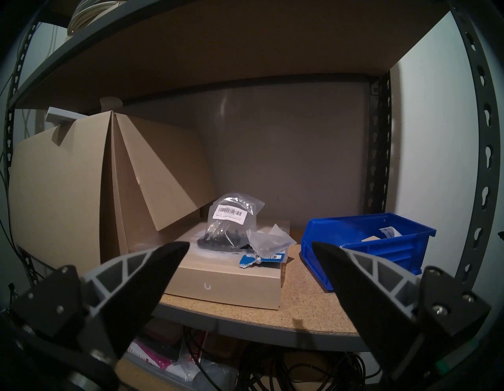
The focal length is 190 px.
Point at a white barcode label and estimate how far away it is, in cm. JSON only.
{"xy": [224, 212], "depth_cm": 29.5}
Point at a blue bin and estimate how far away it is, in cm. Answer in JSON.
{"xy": [345, 232], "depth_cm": 33.4}
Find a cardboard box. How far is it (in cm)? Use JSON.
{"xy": [100, 183], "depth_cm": 23.4}
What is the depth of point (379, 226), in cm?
34.2
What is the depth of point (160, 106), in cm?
50.9
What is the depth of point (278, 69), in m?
0.379
